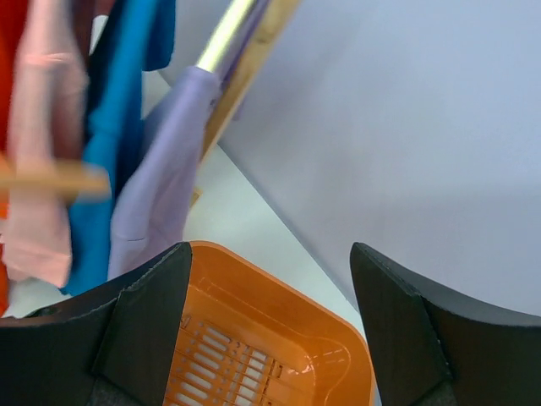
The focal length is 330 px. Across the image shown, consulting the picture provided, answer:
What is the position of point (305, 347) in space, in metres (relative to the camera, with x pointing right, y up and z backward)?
(0.061, -0.272, -0.638)

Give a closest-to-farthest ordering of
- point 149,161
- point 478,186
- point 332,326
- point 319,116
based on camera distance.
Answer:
point 149,161 < point 478,186 < point 332,326 < point 319,116

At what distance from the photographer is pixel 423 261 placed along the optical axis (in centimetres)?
62.9

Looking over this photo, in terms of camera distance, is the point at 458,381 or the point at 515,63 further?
the point at 515,63

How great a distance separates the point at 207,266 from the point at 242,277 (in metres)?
0.06

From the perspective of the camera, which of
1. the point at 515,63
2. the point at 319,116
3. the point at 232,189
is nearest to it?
the point at 515,63

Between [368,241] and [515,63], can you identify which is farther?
[368,241]

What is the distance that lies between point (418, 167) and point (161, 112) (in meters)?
0.46

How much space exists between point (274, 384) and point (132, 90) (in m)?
0.56

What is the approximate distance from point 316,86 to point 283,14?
1.122 feet

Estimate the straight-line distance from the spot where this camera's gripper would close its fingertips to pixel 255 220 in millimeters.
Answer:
620

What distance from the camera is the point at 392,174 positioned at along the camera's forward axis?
58.6 centimetres

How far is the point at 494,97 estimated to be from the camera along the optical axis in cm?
44.6

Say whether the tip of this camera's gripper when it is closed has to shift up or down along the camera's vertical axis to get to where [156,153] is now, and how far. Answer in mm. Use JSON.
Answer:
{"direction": "up", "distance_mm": 54}

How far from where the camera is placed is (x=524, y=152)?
0.45 metres

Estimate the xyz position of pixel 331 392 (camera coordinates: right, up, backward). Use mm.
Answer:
(104, -335, -593)

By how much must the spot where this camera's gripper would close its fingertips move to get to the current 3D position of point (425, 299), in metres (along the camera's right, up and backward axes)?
(0.039, -0.004, 0.067)

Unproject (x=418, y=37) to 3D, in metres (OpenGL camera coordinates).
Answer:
(0.207, 0.242, -0.470)

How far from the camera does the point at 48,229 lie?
0.24 m

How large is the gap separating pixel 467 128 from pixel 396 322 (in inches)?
18.99

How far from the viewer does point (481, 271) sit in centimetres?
56.6

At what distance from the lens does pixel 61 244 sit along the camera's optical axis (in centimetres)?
25.1

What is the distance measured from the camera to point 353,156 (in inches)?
24.39

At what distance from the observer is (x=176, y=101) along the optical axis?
21.7 centimetres

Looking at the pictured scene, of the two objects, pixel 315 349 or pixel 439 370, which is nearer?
pixel 439 370

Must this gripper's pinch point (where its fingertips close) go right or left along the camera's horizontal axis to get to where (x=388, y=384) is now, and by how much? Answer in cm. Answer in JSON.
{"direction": "right", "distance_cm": 3.8}

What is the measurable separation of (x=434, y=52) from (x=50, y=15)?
1.528 feet
